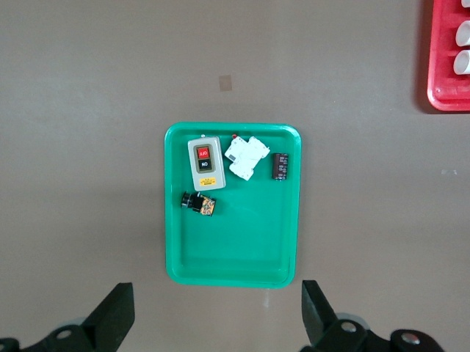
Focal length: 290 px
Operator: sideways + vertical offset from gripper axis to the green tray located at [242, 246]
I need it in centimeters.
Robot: The gripper should go 2.1 centimeters to the right and 11.7 centimeters down.
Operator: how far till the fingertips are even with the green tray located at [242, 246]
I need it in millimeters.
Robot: Around 428 millimeters forward.
